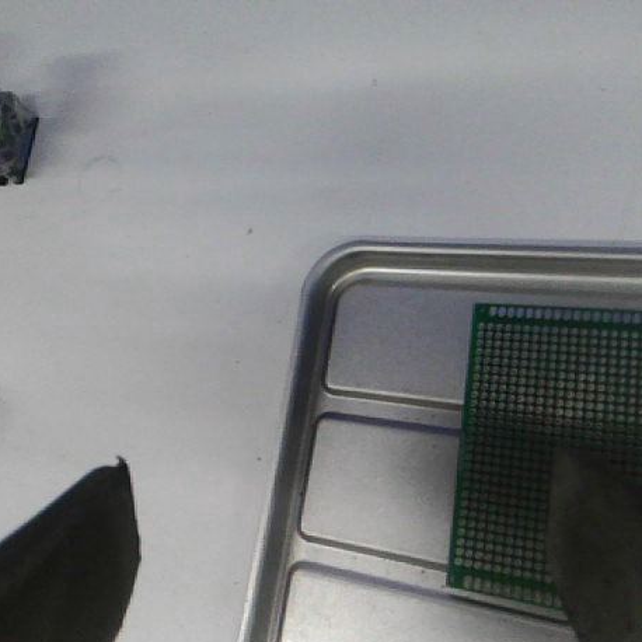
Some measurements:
in my own camera frame should I move up or down so I'm pointing straight at the tray at column 349, row 595 down
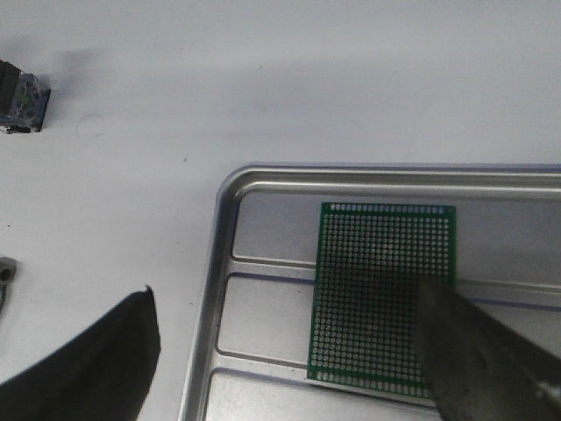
in my own camera frame should I move up or down so I'm pointing straight at the tray at column 246, row 372 down
